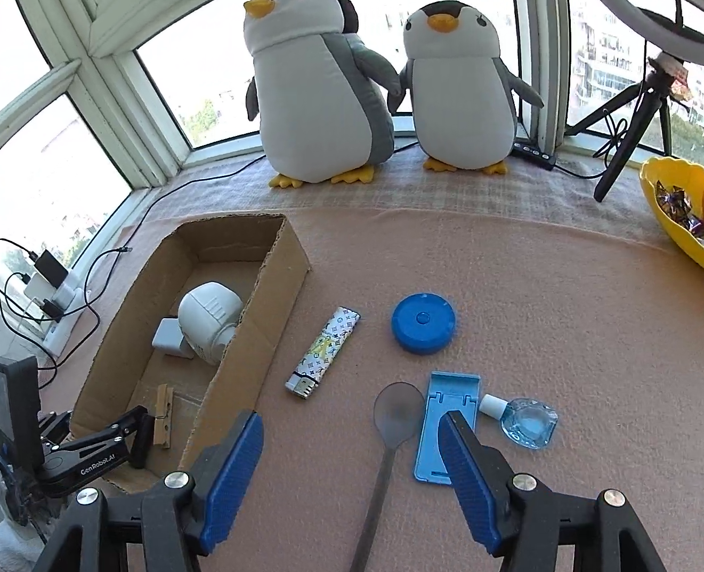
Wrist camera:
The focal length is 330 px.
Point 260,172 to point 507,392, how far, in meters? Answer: 0.466
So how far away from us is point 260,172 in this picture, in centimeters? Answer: 49.7
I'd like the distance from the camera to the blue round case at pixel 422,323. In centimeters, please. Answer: 24.3
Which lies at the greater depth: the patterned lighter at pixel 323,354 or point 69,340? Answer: point 69,340
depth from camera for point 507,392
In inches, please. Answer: 8.1
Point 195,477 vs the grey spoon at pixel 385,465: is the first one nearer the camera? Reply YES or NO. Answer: YES
